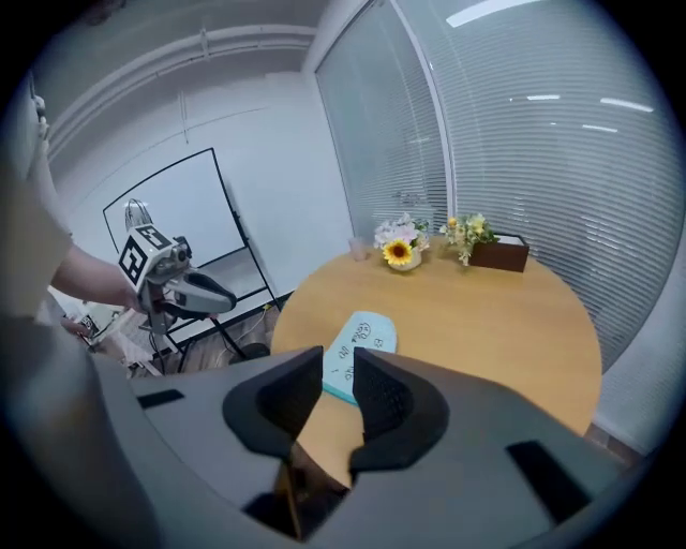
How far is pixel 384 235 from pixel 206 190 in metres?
1.50

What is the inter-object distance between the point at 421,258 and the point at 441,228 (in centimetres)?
15.0

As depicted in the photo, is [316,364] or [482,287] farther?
[482,287]

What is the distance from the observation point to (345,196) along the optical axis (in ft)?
5.57

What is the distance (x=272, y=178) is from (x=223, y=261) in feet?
3.21

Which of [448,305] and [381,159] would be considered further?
[381,159]

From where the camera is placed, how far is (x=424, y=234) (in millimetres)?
573

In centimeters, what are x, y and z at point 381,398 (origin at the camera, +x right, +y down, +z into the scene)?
(2.3, 7.2, 7.9)

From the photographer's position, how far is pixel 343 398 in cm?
25.3

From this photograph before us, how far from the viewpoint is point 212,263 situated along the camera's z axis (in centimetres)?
137.1

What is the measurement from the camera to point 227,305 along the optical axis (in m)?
0.21

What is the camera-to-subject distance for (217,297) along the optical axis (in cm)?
20.1

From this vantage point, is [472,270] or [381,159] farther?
[381,159]

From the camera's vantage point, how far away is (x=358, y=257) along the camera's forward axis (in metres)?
0.75

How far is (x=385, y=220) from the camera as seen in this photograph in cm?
131.7

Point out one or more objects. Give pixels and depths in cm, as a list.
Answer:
- pouch (370, 328): 32.1 cm

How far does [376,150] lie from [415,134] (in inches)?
14.55

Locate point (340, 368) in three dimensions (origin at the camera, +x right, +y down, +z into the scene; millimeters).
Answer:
(-1, 189, 295)
